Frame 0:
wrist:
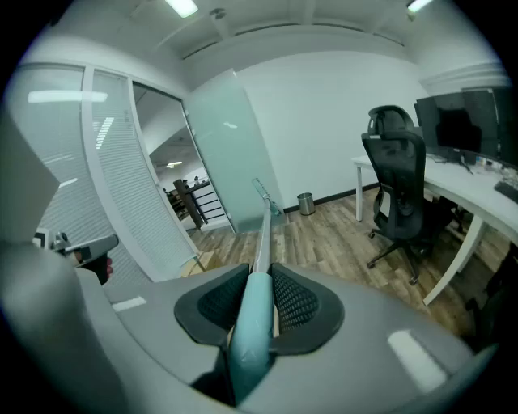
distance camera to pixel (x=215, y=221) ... 2.62 m.
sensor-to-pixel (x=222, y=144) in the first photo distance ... 1.51 m.
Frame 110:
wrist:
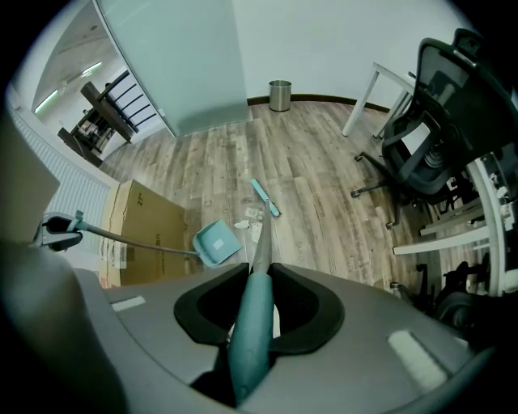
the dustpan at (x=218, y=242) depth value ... 0.72 m.
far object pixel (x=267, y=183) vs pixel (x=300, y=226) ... Pixel (x=267, y=183).
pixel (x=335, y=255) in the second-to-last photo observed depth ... 1.02 m.
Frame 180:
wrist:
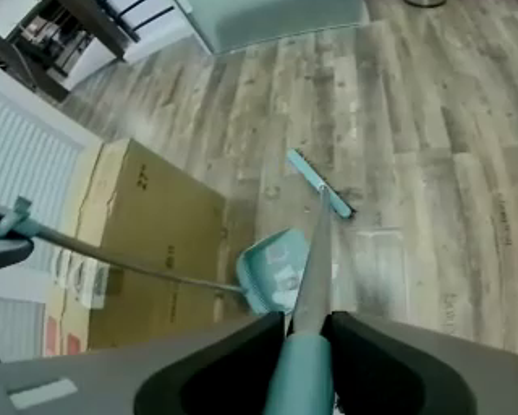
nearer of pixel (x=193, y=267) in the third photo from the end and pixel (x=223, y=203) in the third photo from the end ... Pixel (x=193, y=267) in the third photo from the end.
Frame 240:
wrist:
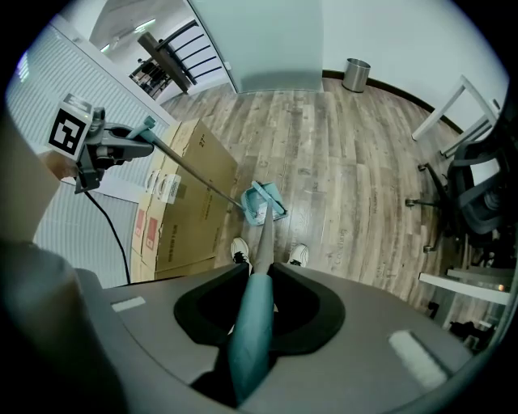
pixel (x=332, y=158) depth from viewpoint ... 0.71 m.
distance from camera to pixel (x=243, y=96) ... 1.05 m.
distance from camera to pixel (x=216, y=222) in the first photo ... 2.55 m.
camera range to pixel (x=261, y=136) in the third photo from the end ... 1.02 m.
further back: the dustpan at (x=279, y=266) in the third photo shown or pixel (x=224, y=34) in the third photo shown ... Pixel (x=224, y=34) in the third photo shown.
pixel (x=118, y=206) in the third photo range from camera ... 0.55 m.
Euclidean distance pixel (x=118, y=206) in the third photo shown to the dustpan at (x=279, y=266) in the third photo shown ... 0.48 m.
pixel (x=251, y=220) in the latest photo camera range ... 0.70 m.
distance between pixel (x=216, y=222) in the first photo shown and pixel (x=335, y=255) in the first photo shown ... 2.29 m.
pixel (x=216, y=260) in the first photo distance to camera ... 0.94 m.
